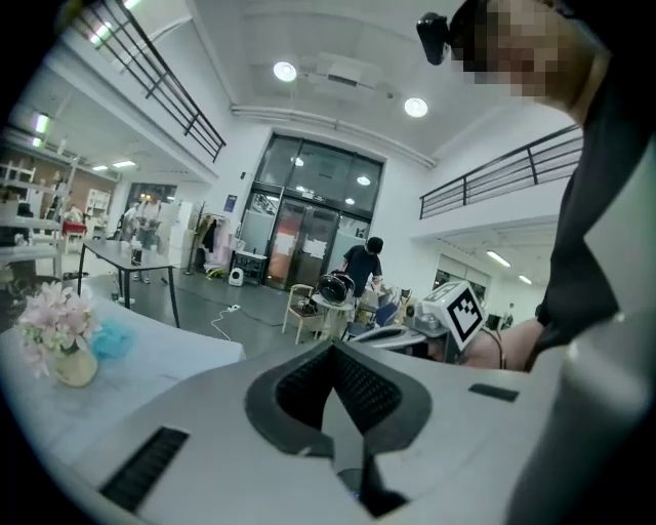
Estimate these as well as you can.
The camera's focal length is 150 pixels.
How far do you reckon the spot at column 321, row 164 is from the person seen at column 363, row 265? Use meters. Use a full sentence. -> Measured in 3D, the distance from the spot at column 321, row 164 to the person seen at column 363, row 265 is 3.7 m.
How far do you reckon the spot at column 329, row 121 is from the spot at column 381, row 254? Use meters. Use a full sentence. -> Measured in 3D, the distance from the spot at column 329, row 121 to the spot at column 381, row 254 is 4.0 m.
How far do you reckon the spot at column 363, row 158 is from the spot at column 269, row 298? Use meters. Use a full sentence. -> Measured in 3D, the distance from the spot at column 363, row 158 to the spot at column 269, row 298 is 4.8 m.
